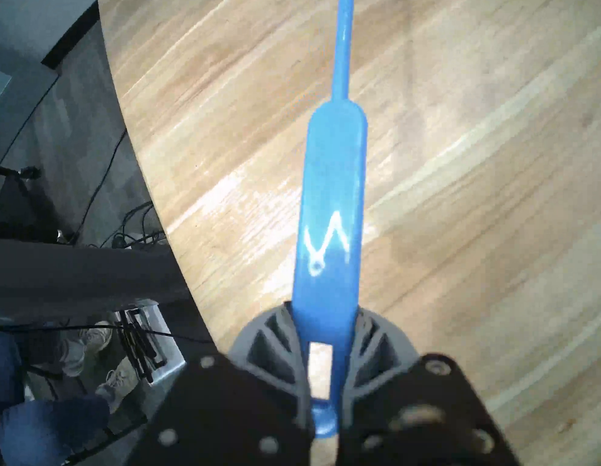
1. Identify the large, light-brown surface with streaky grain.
A wooden tabletop
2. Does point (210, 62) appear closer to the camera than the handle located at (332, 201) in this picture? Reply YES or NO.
NO.
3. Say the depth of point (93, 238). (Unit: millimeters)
That's 1327 millimeters.
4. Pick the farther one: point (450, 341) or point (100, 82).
Point (100, 82) is deeper.
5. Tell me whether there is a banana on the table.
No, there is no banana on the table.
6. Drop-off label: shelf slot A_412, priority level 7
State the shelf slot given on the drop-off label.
A_412
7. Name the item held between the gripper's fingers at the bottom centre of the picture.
A blue plastic handle
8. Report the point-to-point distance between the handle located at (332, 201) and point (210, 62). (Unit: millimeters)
roughly 243 millimeters
